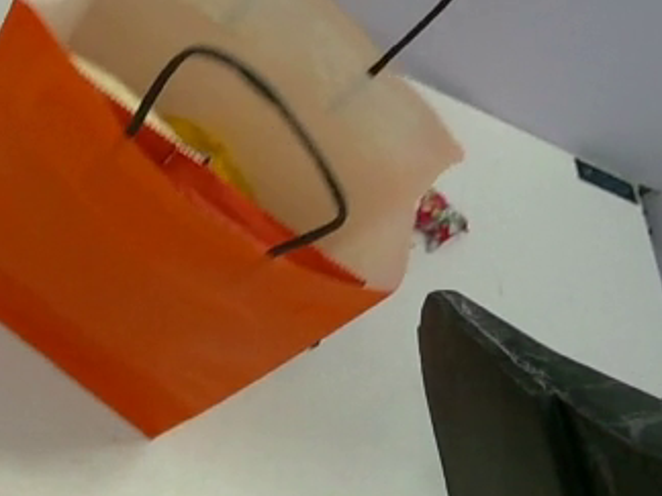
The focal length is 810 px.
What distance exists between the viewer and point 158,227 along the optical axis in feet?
1.156

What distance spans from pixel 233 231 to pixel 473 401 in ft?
0.732

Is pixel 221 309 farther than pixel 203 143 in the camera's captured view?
No

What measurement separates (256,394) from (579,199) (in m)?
0.543

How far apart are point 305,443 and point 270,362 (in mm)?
217

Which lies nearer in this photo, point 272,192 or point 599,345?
point 272,192

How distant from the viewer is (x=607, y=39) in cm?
86.8

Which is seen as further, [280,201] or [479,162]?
[479,162]

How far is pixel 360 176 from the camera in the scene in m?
0.443

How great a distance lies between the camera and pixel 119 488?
0.513 m

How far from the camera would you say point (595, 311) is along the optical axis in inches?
35.66

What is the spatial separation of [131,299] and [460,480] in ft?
1.048

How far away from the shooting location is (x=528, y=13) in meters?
0.832

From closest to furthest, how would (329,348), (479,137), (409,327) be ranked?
(329,348) → (409,327) → (479,137)

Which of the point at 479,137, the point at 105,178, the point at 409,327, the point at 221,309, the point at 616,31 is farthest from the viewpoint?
the point at 479,137

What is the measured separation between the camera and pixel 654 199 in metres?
1.116

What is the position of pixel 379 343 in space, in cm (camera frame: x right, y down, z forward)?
(3.9, 8.2, 70.2)

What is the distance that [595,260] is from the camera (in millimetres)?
949

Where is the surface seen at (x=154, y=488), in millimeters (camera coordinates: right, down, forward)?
(-118, 160, 527)

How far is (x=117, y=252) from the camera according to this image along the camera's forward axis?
0.386m

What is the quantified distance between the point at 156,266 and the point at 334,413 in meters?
0.300

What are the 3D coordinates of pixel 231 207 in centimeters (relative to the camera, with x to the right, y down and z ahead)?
(-4.5, -1.9, 36.1)

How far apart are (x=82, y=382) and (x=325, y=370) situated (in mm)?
207
